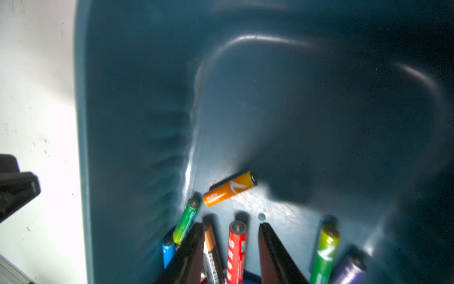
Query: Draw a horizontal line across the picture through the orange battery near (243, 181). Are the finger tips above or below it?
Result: below
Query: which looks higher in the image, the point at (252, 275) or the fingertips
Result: the fingertips
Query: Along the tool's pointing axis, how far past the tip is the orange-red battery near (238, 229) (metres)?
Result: roughly 0.017 metres
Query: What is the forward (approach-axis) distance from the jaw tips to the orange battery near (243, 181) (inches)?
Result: roughly 0.9 inches
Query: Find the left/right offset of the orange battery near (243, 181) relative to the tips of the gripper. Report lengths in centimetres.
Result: 1.1 centimetres to the right
